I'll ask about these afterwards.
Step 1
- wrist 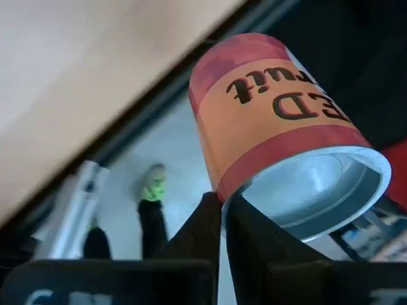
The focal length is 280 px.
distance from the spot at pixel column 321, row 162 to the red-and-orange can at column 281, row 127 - 4 centimeters
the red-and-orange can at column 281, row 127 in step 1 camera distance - 9 centimeters
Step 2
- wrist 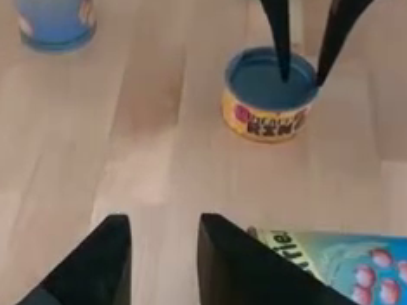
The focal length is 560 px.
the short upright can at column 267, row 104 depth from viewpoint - 39 centimeters
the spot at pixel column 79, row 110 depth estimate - 42 centimeters
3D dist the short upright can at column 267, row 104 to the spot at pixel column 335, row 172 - 6 centimeters
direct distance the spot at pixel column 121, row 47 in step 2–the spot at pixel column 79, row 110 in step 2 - 8 centimeters
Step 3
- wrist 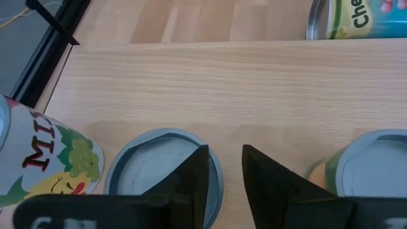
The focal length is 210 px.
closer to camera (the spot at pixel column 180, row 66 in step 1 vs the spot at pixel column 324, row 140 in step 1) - the spot at pixel column 324, row 140 in step 1
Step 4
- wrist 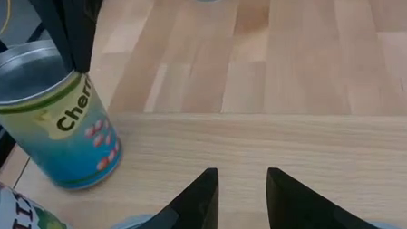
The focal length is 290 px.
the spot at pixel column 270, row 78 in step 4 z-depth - 36 centimeters
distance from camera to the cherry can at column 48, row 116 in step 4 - 19 centimeters
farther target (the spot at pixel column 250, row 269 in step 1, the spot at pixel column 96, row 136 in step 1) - the spot at pixel column 96, row 136 in step 1
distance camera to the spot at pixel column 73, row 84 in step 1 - 17 centimeters
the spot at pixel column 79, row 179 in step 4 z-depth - 23 centimeters
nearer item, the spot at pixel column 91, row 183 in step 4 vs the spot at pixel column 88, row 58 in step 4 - the spot at pixel column 88, row 58 in step 4
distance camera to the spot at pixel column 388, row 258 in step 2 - 29 centimeters
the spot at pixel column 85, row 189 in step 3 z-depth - 16 centimeters
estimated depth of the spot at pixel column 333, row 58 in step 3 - 19 centimeters
